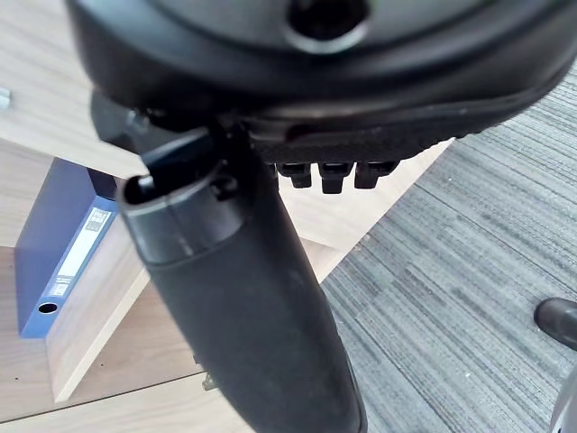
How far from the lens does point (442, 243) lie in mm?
575

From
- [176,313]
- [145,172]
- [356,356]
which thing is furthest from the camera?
[356,356]

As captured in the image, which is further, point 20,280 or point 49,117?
point 20,280

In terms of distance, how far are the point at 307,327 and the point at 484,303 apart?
587 millimetres

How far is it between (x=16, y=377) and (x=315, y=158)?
1.969ft

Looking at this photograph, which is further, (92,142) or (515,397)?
(515,397)

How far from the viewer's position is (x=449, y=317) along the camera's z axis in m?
0.540

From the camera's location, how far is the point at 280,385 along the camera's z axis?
68 mm

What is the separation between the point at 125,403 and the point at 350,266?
0.522m

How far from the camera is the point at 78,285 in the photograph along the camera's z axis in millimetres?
433

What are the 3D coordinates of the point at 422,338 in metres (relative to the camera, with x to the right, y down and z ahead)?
(0.261, 0.244, 0.558)

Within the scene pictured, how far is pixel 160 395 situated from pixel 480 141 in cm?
82.9

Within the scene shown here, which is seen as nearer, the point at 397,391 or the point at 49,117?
the point at 49,117

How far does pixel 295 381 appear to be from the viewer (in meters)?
0.068

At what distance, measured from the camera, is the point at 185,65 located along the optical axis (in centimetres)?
4.2

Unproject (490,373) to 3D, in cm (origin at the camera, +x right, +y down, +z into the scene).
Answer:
(35.3, 27.7, 48.9)

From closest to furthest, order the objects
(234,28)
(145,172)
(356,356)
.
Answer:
(234,28), (145,172), (356,356)

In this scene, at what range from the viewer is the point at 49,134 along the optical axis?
0.562ft

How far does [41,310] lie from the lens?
43.3cm

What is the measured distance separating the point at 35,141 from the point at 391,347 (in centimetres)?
64.5

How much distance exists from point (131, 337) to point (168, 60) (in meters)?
0.666

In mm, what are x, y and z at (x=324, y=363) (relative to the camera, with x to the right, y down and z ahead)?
(8, 38, 71)

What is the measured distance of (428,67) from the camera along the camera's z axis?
0.137ft
